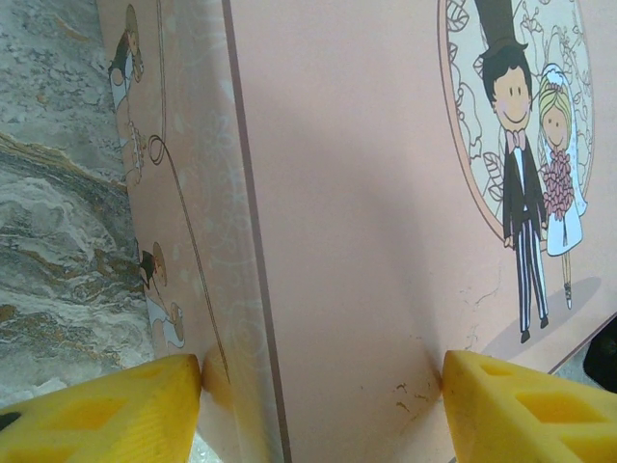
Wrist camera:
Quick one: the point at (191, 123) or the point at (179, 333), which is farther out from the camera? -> point at (179, 333)
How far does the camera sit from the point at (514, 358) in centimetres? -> 11.6
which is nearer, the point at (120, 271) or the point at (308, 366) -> point at (308, 366)
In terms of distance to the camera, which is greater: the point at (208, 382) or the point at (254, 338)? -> point at (208, 382)
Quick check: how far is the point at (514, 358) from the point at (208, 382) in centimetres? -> 9.1
